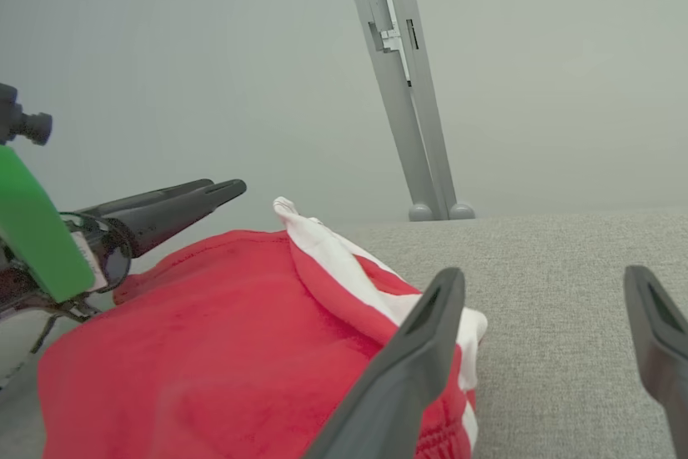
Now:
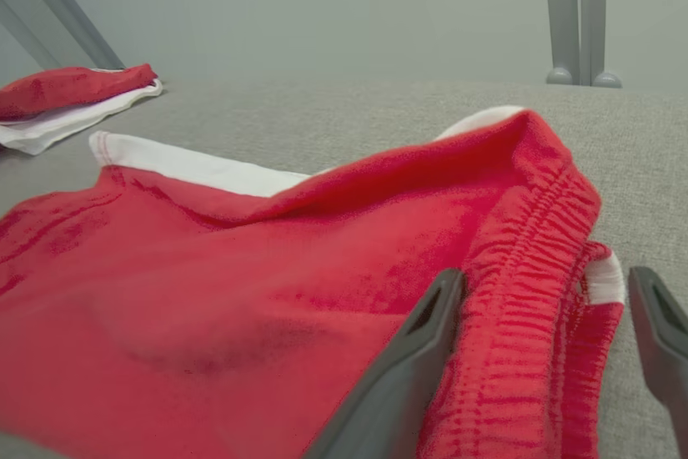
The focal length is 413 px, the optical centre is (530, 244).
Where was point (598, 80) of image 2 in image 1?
[454, 211]
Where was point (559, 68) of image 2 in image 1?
[419, 204]
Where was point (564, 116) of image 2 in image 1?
[382, 250]
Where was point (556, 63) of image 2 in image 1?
[415, 200]
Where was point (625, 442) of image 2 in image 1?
out of view
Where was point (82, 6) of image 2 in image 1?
out of view
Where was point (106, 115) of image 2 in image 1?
out of view
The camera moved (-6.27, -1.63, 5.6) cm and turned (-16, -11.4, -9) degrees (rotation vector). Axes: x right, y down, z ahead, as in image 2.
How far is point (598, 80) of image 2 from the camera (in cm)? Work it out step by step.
Same point in image 1: (454, 211)
Lens distortion: small
With the camera's turn undone = (454, 211) rotated by (16, 11.4, 9) degrees = (551, 85)
Shift in x = 551 - 598 = -47 px
Pixels from centre = 551 - 530 = 21 px
Depth = (focal length * move right - pixels from centre * move ahead) / shift = (413 * (-6.27) - 21 * 5.6) / (-47) = (-2589.51 - 117.6) / (-47) = -2707.11 / (-47) = 57.6 cm
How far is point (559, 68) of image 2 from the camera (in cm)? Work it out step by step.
Same point in image 1: (419, 204)
Lens distortion: small
With the camera's turn undone = (419, 204) rotated by (16, 11.4, 9) degrees = (516, 73)
Shift in x = 516 - 559 = -43 px
Pixels from centre = 516 - 530 = -14 px
Depth = (focal length * move right - pixels from centre * move ahead) / shift = (413 * (-6.27) - (-14) * 5.6) / (-43) = (-2589.51 - (-78.4)) / (-43) = -2511.11 / (-43) = 58.4 cm
